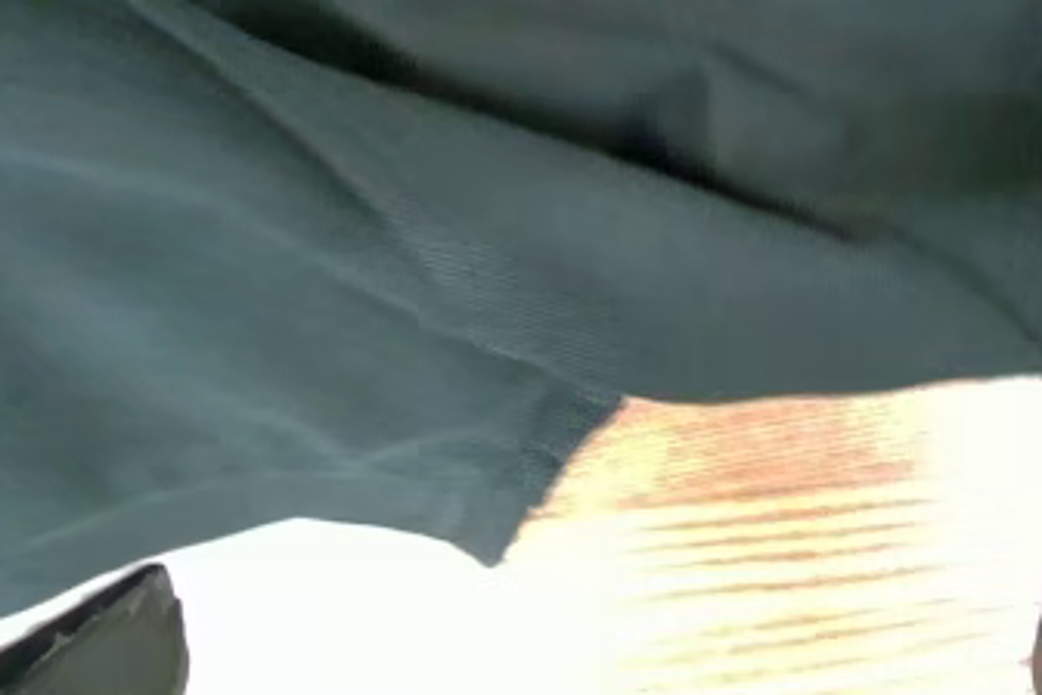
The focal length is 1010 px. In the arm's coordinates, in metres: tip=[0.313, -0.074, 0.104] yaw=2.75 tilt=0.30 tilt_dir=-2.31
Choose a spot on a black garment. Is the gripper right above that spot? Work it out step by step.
Black garment: at (317, 82)
Going straight down, the gripper lands at: (555, 321)
Error right in the picture ≈ -0.046 m
Error up in the picture ≈ 0.048 m
Picture right, in the arm's axes = (cos(yaw), sin(yaw)) = (cos(2.75), sin(2.75)) = (-0.924, 0.382)
Picture up, in the arm's axes = (-sin(yaw), cos(yaw)) = (-0.382, -0.924)
Move = error right · picture right + error up · picture up = -0.046 · (-0.924, 0.382) + 0.048 · (-0.382, -0.924) = (0.024, -0.062) m
Target = tip + move = (0.313, -0.074) + (0.024, -0.062) = (0.337, -0.136) m
Distance to move = √(0.024² + (-0.062)²) = 0.066 m
Lined up (within 0.02 m)? 0.066 ≥ 0.02, so no
